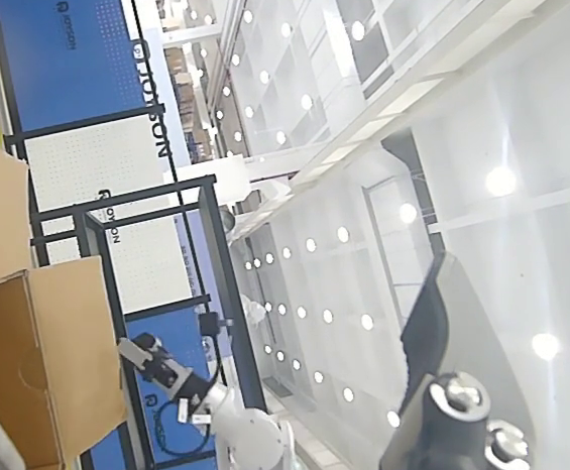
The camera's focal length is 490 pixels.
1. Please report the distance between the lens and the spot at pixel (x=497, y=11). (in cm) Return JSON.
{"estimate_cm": 439.7}
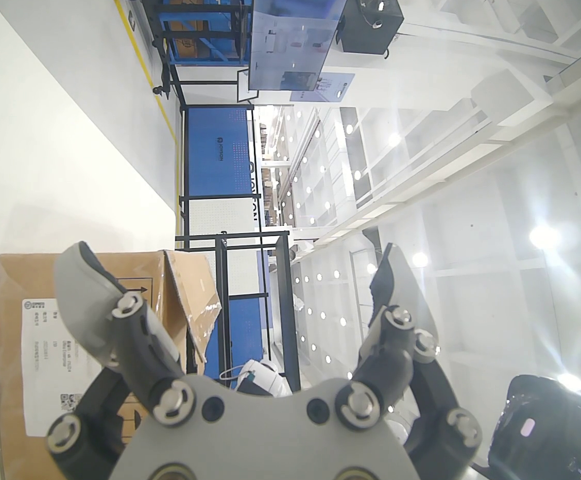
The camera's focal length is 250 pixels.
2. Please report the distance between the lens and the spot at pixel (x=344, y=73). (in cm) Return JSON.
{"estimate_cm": 332.7}
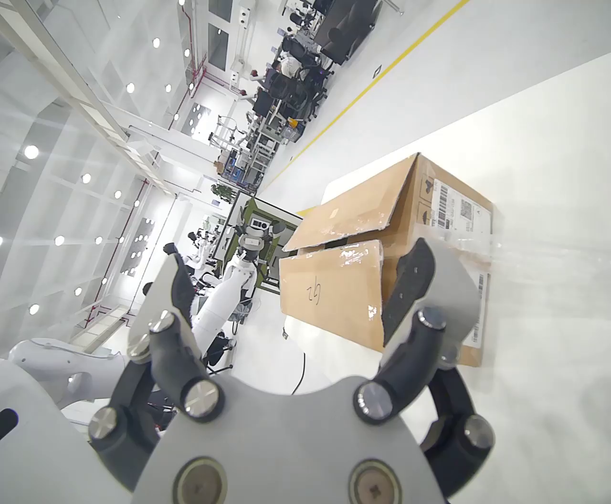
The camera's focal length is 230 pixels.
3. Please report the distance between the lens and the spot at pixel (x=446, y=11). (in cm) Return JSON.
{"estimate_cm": 170.3}
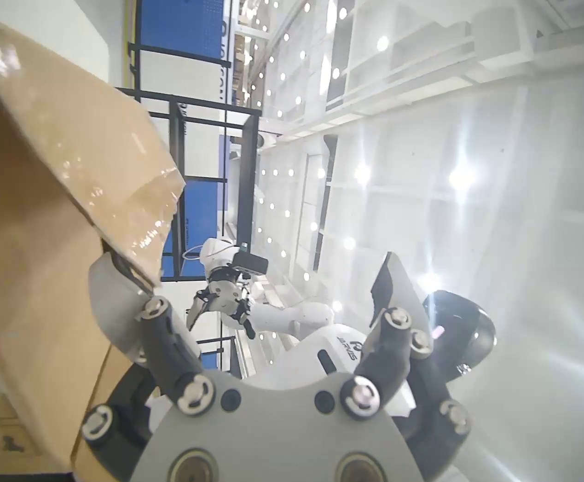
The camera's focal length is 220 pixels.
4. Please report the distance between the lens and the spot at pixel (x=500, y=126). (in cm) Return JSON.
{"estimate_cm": 335.6}
